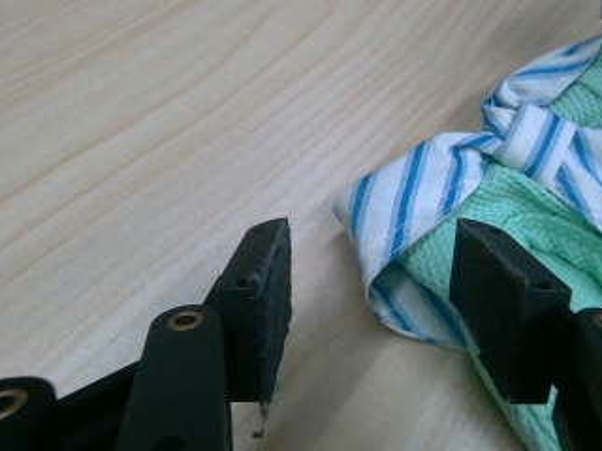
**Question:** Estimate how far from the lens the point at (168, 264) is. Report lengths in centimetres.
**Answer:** 13.0 cm

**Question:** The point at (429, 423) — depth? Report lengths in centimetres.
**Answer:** 11.4 cm

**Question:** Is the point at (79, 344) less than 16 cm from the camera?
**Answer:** yes

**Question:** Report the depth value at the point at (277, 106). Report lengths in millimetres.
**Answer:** 161 mm

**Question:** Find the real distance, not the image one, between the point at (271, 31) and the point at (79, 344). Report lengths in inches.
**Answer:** 5.6 in

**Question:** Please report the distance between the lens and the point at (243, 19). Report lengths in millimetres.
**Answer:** 182 mm

